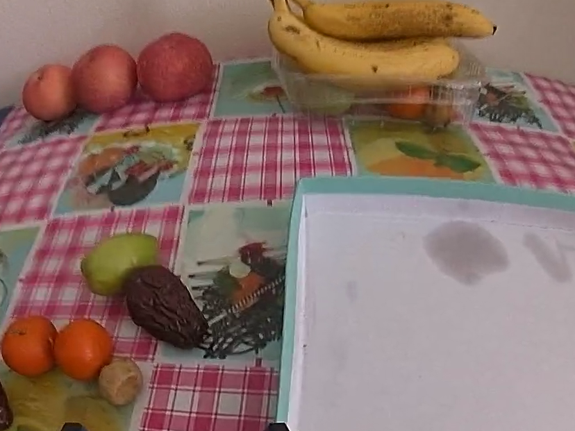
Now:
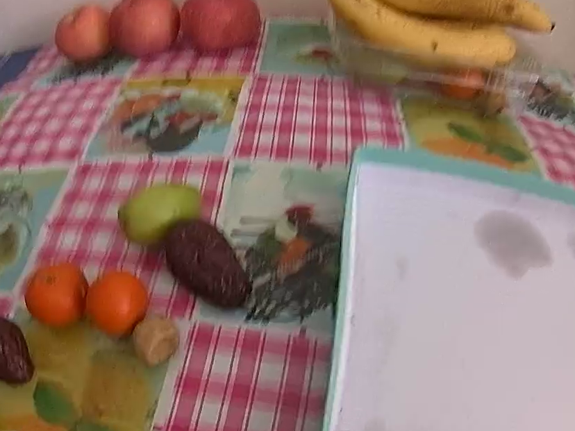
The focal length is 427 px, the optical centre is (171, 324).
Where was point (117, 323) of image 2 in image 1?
[82, 368]
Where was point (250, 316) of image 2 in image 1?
[208, 353]
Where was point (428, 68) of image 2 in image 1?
[372, 91]
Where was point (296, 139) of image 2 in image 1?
[247, 178]
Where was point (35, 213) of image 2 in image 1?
[10, 270]
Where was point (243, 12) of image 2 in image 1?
[195, 59]
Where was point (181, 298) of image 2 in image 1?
[144, 341]
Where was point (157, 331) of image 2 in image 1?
[121, 373]
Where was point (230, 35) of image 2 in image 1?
[184, 83]
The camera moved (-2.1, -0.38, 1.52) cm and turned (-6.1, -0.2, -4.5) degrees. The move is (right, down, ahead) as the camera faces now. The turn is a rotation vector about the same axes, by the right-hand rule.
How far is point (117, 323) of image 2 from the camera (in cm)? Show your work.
Same point in image 1: (82, 368)
Lens distortion: small
Corrected for the turn = (82, 368) rotated by (6.1, 0.2, 4.5) degrees = (83, 315)
Shift in x = 83 - 117 = -34 px
Pixels from centre = 83 - 171 = -88 px
Depth = (focal length * move right - pixels from centre * move ahead) / shift = (427 * (-2.1) - (-88) * 1.52) / (-34) = (-896.7 - (-133.76)) / (-34) = -762.94 / (-34) = 22.4 cm
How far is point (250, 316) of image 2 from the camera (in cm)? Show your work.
Same point in image 1: (208, 353)
Lens distortion: small
Corrected for the turn = (208, 353) rotated by (6.1, 0.2, 4.5) degrees = (209, 310)
Shift in x = 209 - 250 = -41 px
Pixels from centre = 209 - 171 = 38 px
Depth = (focal length * move right - pixels from centre * move ahead) / shift = (427 * (-2.1) - 38 * 1.52) / (-41) = (-896.7 - 57.76) / (-41) = -954.46 / (-41) = 23.3 cm
